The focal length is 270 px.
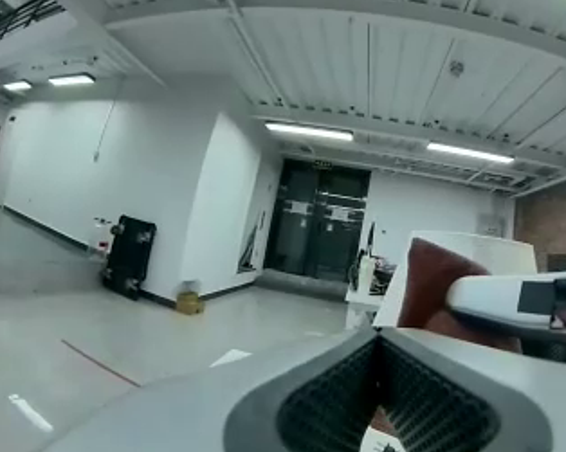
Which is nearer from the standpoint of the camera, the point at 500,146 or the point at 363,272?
the point at 363,272

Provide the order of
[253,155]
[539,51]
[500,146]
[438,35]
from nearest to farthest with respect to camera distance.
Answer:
1. [539,51]
2. [438,35]
3. [500,146]
4. [253,155]

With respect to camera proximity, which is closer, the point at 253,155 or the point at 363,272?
the point at 363,272

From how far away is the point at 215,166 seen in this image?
343.9cm

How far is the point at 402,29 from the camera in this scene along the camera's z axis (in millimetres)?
1745

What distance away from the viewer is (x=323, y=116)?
359.0cm

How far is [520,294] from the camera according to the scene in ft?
0.366

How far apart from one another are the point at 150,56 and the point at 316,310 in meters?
4.058

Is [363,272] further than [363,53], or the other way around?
[363,53]

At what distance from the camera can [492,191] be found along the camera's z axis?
156.11 inches

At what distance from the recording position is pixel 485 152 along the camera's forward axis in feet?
8.822

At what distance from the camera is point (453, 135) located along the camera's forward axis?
304.9 centimetres

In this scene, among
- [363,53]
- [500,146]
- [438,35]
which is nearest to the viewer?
[438,35]

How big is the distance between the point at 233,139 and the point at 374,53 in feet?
7.077

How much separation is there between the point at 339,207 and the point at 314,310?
185.4 centimetres

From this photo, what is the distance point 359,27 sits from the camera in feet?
6.227

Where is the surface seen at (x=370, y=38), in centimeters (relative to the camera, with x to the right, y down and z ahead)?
(67.6, -166.5, 198.3)

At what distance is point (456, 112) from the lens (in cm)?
260.3

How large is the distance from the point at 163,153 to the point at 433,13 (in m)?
3.225

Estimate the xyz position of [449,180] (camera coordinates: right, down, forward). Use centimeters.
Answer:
(291.4, -78.5, 413.4)

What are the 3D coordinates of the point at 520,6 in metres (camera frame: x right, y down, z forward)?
(1.503, -1.540, 1.019)

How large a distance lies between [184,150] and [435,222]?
13.274 feet

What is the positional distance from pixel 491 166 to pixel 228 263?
14.632ft
